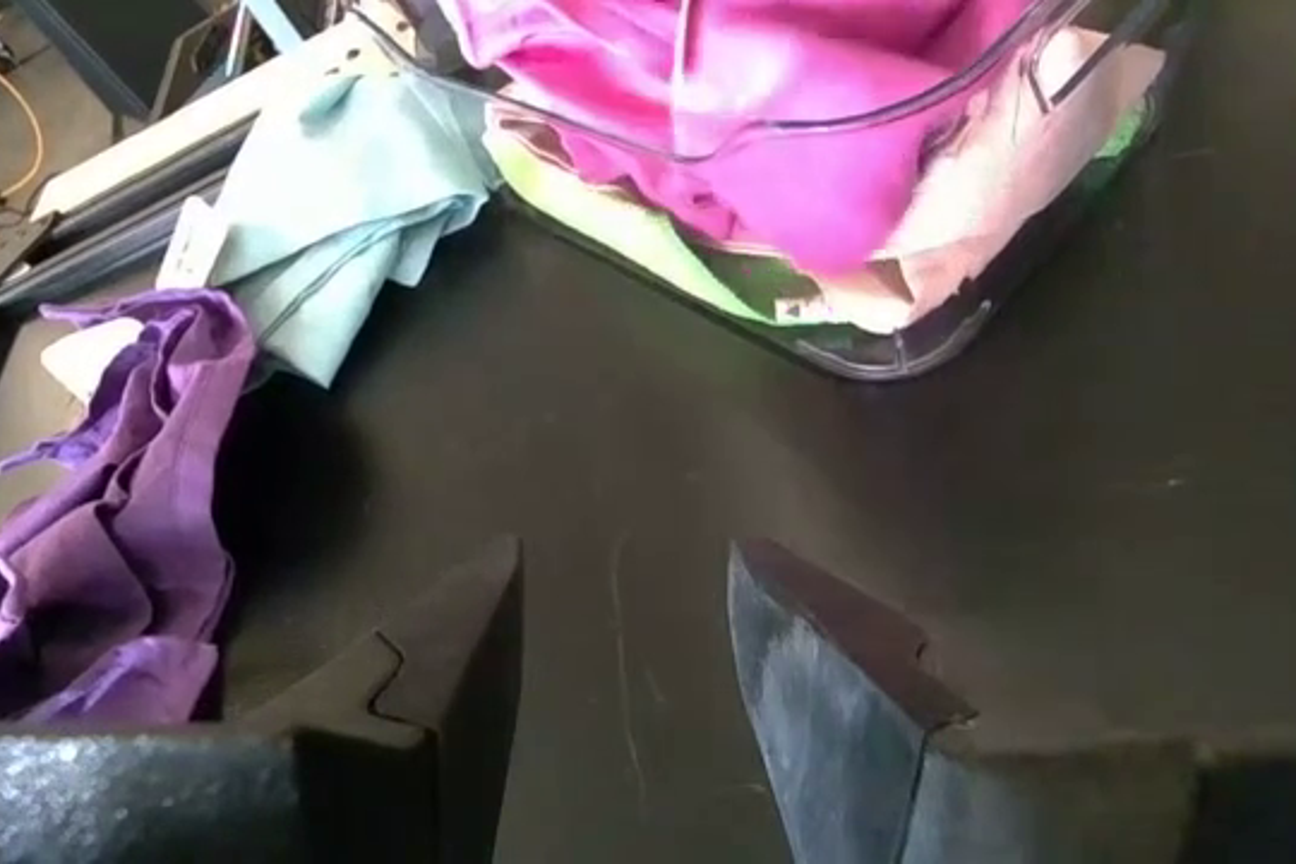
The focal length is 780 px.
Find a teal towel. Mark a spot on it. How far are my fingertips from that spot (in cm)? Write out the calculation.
Where the fingertips would meet: pixel (637, 575), depth ≈ 11.0 cm
Teal towel: pixel (363, 171), depth ≈ 33.0 cm
Ahead = object depth - fingertip depth = 33.0 - 11.0 = 22.0 cm
Right of the fingertips ≈ -9.6 cm
Down from the fingertips ≈ -13.3 cm
Distance = √(ahead² + right² + down²) = √(22.0² + (-9.6)² + (-13.3)²) = 27.4 cm
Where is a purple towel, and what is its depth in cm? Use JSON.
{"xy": [49, 627], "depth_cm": 25.8}
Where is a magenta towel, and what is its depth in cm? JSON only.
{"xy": [786, 75], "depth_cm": 18.0}
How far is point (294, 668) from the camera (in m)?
0.267
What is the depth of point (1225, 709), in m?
0.162
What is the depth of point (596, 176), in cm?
25.6
